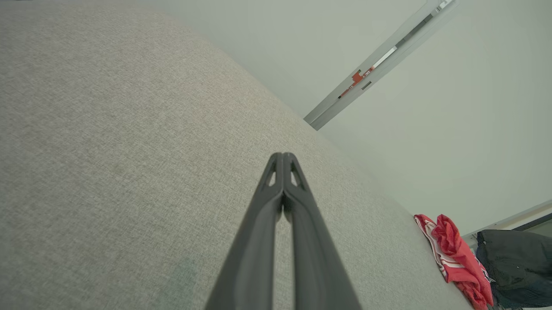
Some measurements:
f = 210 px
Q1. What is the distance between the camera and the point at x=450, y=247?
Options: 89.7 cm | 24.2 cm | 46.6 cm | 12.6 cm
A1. 46.6 cm

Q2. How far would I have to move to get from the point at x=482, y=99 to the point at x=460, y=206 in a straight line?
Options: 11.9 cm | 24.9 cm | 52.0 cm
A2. 52.0 cm

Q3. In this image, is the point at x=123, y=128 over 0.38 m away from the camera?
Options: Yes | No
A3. No

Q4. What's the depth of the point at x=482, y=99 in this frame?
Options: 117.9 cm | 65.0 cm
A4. 65.0 cm

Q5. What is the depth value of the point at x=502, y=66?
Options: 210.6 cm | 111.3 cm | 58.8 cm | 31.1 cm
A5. 58.8 cm

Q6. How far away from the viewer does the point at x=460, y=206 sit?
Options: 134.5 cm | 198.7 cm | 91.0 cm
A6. 91.0 cm

